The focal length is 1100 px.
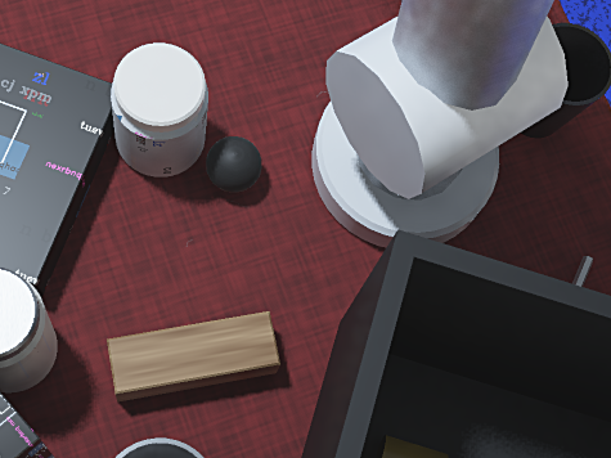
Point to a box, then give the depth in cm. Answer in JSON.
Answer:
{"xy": [16, 169], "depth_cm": 80.1}

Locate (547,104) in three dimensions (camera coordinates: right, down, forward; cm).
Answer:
(16.0, -8.2, 73.4)

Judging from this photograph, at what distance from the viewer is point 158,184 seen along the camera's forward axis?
2.800 feet

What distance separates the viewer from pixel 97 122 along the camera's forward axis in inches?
32.29

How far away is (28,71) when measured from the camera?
32.55 inches

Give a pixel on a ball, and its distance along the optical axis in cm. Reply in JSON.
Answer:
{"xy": [233, 164], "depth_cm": 82.2}

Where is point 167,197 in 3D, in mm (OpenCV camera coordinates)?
(-106, -24, 851)

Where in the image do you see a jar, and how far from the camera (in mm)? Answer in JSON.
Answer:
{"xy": [160, 109], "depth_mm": 767}

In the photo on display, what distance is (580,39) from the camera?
853mm

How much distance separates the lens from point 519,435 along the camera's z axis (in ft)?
2.69

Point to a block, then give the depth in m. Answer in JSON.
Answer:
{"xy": [193, 355], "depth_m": 0.778}

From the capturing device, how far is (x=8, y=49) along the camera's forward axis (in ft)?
2.73

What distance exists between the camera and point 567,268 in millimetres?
872

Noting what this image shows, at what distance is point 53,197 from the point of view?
79.8 centimetres
